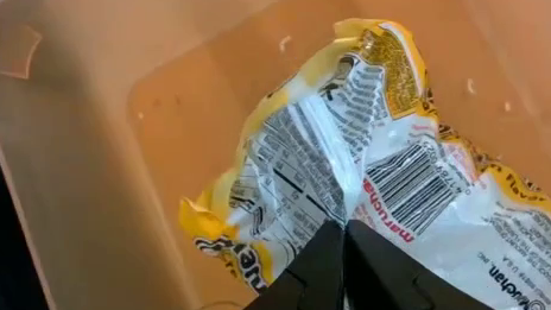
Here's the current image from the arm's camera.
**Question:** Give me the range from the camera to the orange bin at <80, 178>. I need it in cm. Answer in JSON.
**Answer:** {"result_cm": 15.9}

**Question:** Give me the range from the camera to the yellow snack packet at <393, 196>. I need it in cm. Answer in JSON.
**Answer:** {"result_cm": 11.5}

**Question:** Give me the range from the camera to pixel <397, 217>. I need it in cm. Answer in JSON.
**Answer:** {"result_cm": 11.3}

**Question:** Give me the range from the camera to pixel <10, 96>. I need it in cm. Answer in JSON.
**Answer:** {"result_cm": 14.8}

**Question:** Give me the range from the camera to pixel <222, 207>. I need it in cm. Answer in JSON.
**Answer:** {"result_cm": 12.1}

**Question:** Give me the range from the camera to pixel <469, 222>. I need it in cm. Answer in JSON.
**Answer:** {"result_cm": 11.1}

